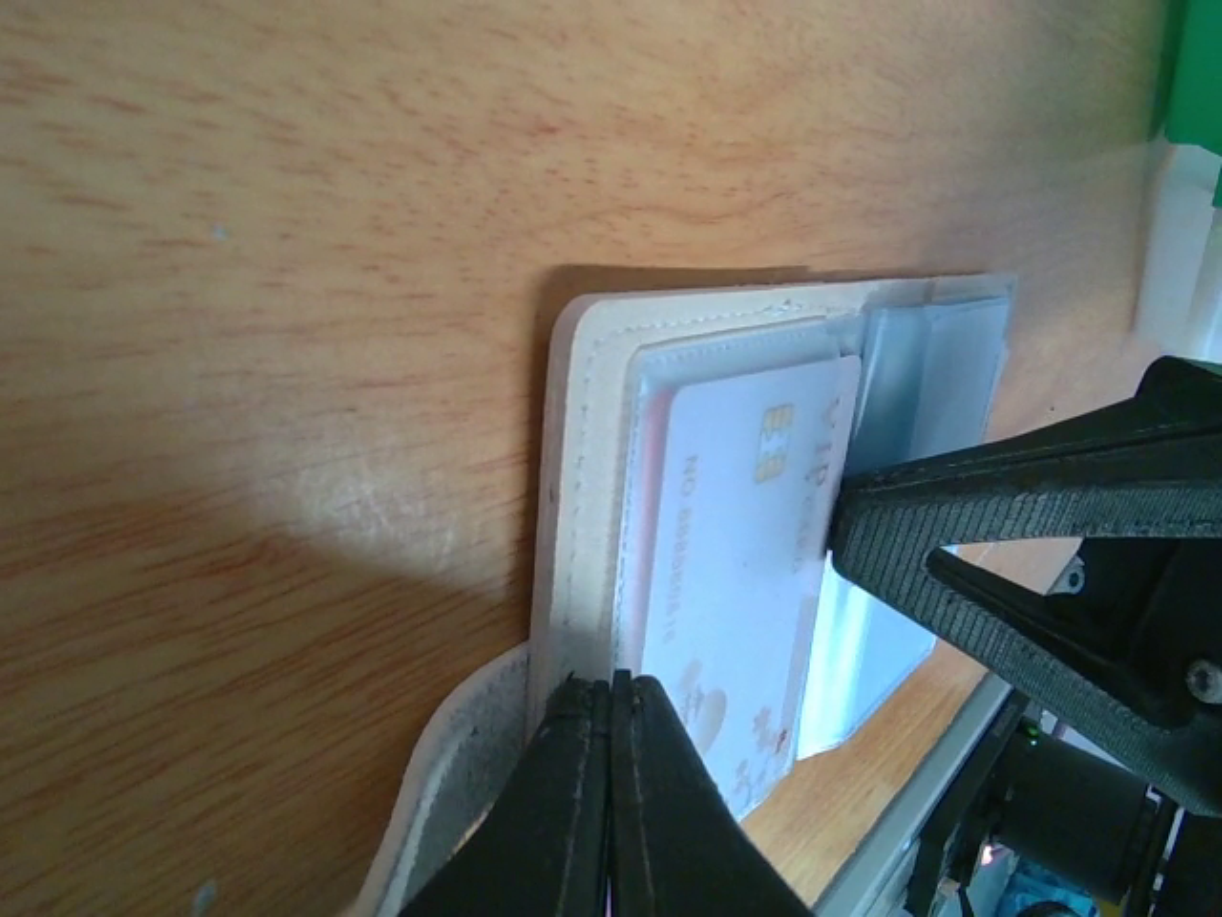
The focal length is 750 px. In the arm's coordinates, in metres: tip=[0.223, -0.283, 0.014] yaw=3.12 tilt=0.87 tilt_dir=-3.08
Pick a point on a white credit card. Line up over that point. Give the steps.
White credit card: pixel (736, 467)
Where the gripper would land: (567, 691)
Offset right in the picture ≈ 0.025 m
Offset up in the picture ≈ 0.027 m
Picture right, in the arm's axes = (cos(yaw), sin(yaw)) = (cos(3.12), sin(3.12)) = (-1.000, 0.022)
Picture up, in the arm's axes = (-sin(yaw), cos(yaw)) = (-0.022, -1.000)
Move = offset right × picture right + offset up × picture up = 0.025 × (-1.000, 0.022) + 0.027 × (-0.022, -1.000) = (-0.026, -0.026) m
Target = tip + move = (0.223, -0.283) + (-0.026, -0.026) = (0.197, -0.309) m
Length of the move = √((-0.026)² + (-0.026)²) = 0.037 m
Lined up already (within 0.02 m)? 0.037 ≥ 0.02, so no
